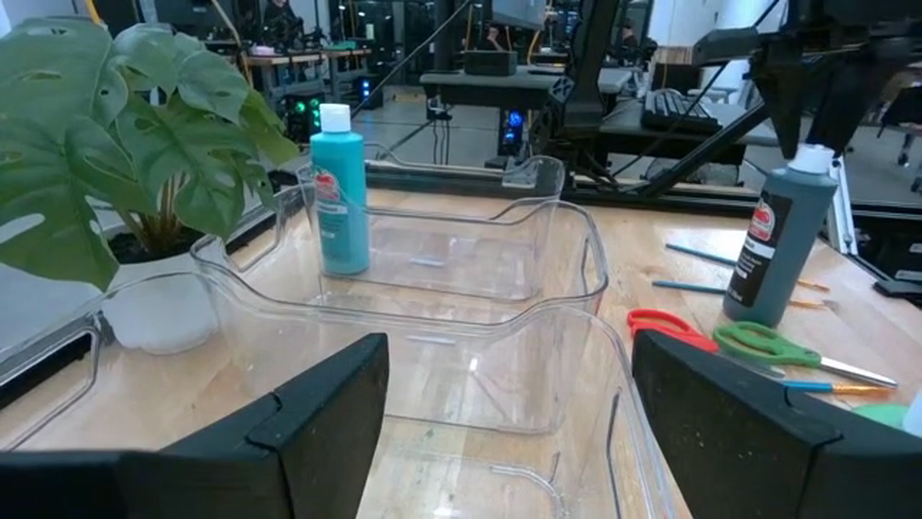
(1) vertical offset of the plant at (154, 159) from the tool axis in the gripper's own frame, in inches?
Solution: up 0.9
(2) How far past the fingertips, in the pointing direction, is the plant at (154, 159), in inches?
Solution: 6.3
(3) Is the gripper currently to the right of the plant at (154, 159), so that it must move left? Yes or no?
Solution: Yes
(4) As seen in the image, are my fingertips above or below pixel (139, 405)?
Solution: Above
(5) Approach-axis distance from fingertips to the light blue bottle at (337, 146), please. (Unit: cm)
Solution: 33.5
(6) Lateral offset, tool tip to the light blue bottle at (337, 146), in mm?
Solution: left 126
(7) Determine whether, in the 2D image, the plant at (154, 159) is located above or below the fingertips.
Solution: Above
